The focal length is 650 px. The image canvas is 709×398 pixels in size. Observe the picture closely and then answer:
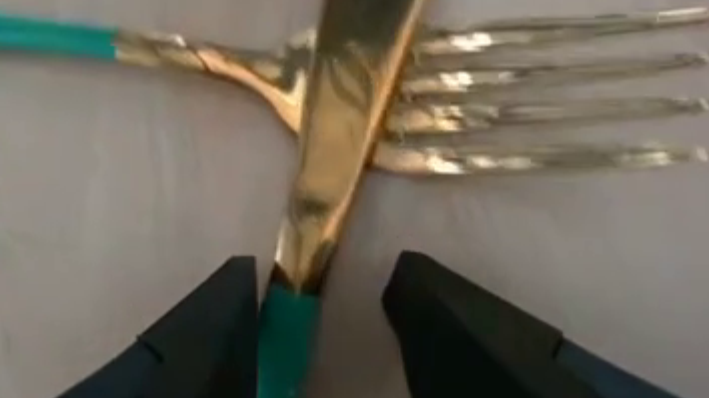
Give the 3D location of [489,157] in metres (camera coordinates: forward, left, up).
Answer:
(0.099, -0.019, 0.006)

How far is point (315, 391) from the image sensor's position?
3.85 inches

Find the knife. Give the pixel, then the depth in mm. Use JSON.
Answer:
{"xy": [359, 43], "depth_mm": 98}

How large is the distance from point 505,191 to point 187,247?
4.9 centimetres

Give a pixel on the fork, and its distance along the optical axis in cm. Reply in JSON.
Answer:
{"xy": [235, 57], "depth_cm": 10.0}

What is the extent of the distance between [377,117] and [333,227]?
0.018m

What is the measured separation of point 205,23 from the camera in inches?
4.07

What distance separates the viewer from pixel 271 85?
0.324ft

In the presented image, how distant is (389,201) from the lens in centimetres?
10.0

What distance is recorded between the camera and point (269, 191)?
0.100 m

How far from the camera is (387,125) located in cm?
10.0

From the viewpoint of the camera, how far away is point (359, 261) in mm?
100

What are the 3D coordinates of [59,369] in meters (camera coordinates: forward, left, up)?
(0.100, 0.047, -0.027)

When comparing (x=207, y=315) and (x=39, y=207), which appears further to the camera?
(x=39, y=207)

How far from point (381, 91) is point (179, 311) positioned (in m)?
0.043

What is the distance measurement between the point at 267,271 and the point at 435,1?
49mm

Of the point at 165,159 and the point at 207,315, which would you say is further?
the point at 165,159

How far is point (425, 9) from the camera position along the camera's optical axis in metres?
0.101
